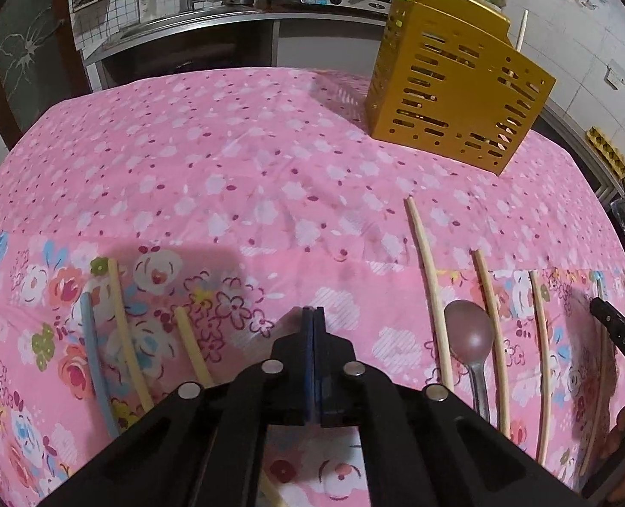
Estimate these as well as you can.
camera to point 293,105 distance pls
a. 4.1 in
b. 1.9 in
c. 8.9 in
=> c
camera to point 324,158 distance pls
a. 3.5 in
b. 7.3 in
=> b
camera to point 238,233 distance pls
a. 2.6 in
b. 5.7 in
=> b
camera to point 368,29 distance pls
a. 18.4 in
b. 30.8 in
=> b
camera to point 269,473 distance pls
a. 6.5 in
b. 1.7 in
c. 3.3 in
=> c
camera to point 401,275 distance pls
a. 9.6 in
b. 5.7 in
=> b
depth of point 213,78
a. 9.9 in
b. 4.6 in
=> a
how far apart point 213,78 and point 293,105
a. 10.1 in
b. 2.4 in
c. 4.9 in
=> c
